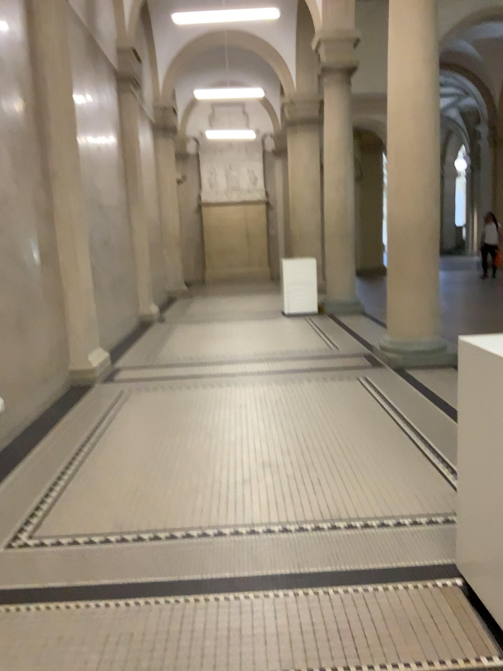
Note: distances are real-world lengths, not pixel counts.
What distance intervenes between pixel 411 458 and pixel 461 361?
1.54 metres

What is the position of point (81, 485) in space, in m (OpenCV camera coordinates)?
(-1.02, 0.90, 3.35)

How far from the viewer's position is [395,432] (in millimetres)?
3939

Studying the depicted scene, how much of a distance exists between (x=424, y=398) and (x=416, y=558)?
7.67 ft

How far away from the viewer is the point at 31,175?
4.94m

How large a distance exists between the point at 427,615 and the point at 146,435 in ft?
8.26

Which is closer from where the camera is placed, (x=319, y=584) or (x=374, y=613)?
(x=374, y=613)

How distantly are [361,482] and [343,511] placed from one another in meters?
0.35

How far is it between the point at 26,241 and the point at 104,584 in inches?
127

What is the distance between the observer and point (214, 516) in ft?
9.51

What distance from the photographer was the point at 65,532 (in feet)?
9.27

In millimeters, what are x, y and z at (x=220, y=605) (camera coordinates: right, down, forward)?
(-127, 1062, 2205)

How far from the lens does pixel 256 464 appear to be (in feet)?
11.6

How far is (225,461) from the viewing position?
360 cm

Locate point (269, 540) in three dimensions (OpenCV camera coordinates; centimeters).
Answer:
(8, 97, 266)

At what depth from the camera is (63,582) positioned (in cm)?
242

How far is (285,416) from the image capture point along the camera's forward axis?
14.5ft

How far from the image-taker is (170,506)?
9.96ft

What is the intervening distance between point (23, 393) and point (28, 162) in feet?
6.51
